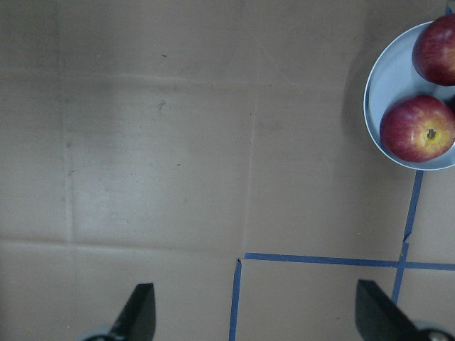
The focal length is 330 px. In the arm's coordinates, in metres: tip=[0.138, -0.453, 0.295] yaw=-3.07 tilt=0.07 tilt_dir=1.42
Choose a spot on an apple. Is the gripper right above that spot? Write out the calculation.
Apple: at (417, 124)
Where the gripper would land: (241, 178)
Error right in the picture ≈ 0.195 m
Error up in the picture ≈ 0.073 m
Picture right, in the arm's axes = (cos(yaw), sin(yaw)) = (cos(-3.07), sin(-3.07)) = (-0.997, -0.072)
Picture up, in the arm's axes = (-sin(yaw), cos(yaw)) = (0.072, -0.997)
Move = error right × picture right + error up × picture up = 0.195 × (-0.997, -0.072) + 0.073 × (0.072, -0.997) = (-0.189, -0.087) m
New position = tip + move = (0.138, -0.453) + (-0.189, -0.087) = (-0.051, -0.540) m
Length of the move = √((-0.189)² + (-0.087)²) = 0.208 m
Lined up (within 0.02 m)? 0.208 ≥ 0.02, so no
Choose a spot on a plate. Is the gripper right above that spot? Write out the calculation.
Plate: at (394, 79)
Where the gripper would land: (241, 178)
Error right in the picture ≈ 0.195 m
Error up in the picture ≈ 0.128 m
Picture right, in the arm's axes = (cos(yaw), sin(yaw)) = (cos(-3.07), sin(-3.07)) = (-0.997, -0.072)
Picture up, in the arm's axes = (-sin(yaw), cos(yaw)) = (0.072, -0.997)
Move = error right × picture right + error up × picture up = 0.195 × (-0.997, -0.072) + 0.128 × (0.072, -0.997) = (-0.185, -0.142) m
New position = tip + move = (0.138, -0.453) + (-0.185, -0.142) = (-0.047, -0.595) m
Length of the move = √((-0.185)² + (-0.142)²) = 0.233 m
Lined up (within 0.02 m)? 0.233 ≥ 0.02, so no
